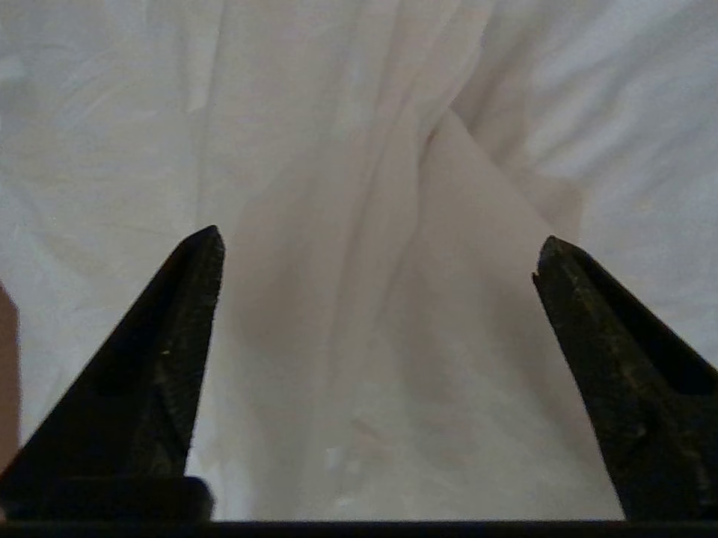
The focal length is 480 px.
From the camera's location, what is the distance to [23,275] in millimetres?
317

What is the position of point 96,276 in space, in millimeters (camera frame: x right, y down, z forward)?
(-160, 4, 287)

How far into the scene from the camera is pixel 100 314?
0.931ft

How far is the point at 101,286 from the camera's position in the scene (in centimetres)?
28.5

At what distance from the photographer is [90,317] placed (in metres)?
0.287

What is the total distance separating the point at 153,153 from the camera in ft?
0.924

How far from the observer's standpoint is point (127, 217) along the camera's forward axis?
0.935 ft

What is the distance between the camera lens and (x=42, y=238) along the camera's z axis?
309 mm

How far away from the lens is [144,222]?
11.07 inches

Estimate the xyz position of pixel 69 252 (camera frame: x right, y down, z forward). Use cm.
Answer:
(-18.3, -1.0, 29.7)

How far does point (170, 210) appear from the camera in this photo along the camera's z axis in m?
0.276
